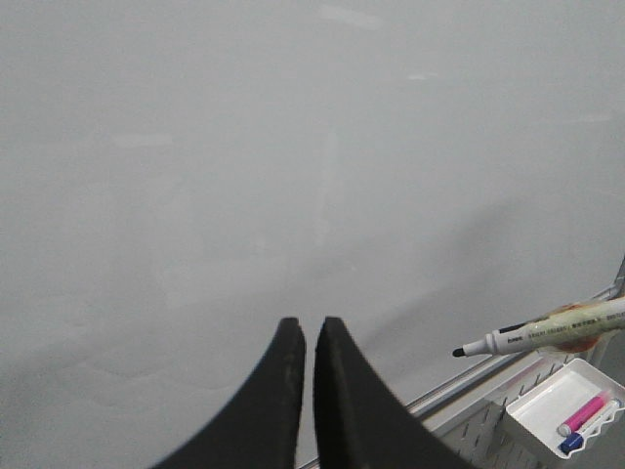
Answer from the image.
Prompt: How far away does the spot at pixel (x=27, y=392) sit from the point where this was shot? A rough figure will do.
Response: roughly 20 centimetres

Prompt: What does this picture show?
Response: A mostly blank whiteboard fills the view, with a marker held near its right side above a small white tray of pink and blue items, and dark gripper fingers at the bottom.

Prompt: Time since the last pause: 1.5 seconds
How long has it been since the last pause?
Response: It has been 1.5 seconds since the last pause.

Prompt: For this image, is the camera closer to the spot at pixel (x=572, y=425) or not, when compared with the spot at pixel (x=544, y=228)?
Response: no

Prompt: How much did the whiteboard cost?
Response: The photo can't show that.

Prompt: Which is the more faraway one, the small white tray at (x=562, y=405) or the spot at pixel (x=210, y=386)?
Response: the small white tray at (x=562, y=405)

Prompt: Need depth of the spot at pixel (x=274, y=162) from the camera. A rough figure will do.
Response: roughly 24 centimetres

